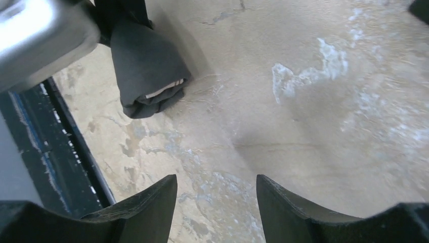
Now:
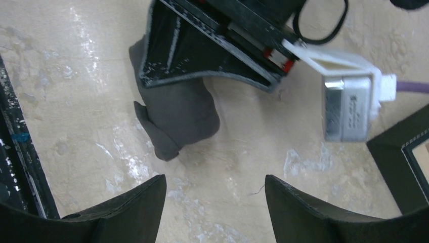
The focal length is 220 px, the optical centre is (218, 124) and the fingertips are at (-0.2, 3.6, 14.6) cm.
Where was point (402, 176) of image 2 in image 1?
out of view
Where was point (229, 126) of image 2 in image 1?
[199, 63]
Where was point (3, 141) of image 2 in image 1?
[65, 130]
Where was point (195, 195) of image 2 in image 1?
[187, 145]
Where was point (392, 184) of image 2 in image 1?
out of view
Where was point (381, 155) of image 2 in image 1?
out of view
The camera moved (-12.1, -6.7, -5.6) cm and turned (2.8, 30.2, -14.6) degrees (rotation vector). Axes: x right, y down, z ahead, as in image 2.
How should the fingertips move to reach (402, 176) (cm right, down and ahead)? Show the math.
Match in image 1: out of view, so can't triangulate
Estimated depth ≈ 22.5 cm
Right of the camera ≈ 19.1 cm
Down from the camera ≈ 5.4 cm
From the fingertips = (right, down, depth) - fingertips = (19.1, 5.4, 22.5) - (-0.2, 3.6, 14.6) = (19.3, 1.8, 7.9) cm
If I closed now, would that point be between the fingertips? no
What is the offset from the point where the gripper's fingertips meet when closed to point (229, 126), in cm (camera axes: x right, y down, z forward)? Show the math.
Match in image 1: (199, 63)
Lens distortion: small
Corrected for the turn = (199, 63) rotated by (-2.8, -30.2, 14.6) degrees = (86, 44)
Disparity in x = 86 - 229 = -143 px
Pixels from centre = 86 - 218 = -132 px
Depth = (focal length × move right - pixels from centre × move ahead) / disparity = (220 × (-12.1) - (-132) × (-5.6)) / (-143) = (-2662 - 739.2) / (-143) = -3401.2 / (-143) = 23.8 cm
Right of the camera = (x - centre x) × depth / focal length = (229 - 218) × 23.8 / 220 = 1.2 cm
Down from the camera = (y - centre y) × depth / focal length = (126 - 124) × 23.8 / 220 = 0.2 cm
From the fingertips = (right, down, depth) - fingertips = (1.2, 0.2, 23.8) - (-0.2, 3.6, 14.6) = (1.4, -3.4, 9.2) cm
If I closed now, would that point be between the fingertips? no
